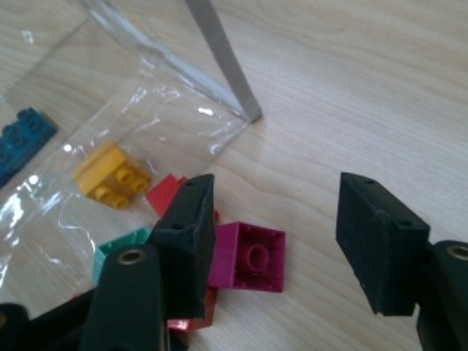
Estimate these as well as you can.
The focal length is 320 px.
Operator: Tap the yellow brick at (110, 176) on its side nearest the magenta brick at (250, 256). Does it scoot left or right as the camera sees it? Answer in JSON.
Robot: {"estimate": "left"}
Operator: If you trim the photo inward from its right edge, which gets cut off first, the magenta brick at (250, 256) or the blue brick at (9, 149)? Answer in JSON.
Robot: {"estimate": "the magenta brick"}
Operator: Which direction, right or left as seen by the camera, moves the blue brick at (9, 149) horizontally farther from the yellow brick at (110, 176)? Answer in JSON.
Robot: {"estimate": "left"}
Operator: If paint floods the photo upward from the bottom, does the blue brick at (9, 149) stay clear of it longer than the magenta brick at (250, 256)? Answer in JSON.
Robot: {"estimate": "yes"}
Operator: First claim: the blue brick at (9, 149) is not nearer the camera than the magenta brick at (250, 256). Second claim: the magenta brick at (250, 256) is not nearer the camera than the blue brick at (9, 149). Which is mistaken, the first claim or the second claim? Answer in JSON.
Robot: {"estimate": "the second claim"}
